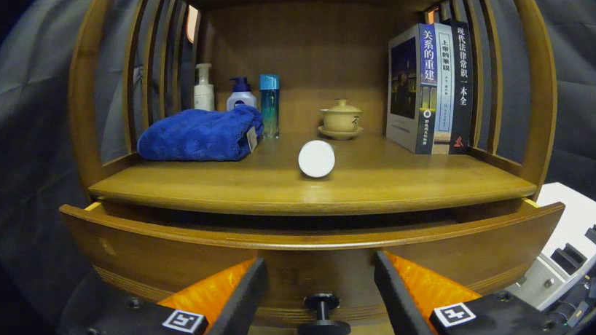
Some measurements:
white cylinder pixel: <317, 158>
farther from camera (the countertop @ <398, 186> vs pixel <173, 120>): pixel <173, 120>
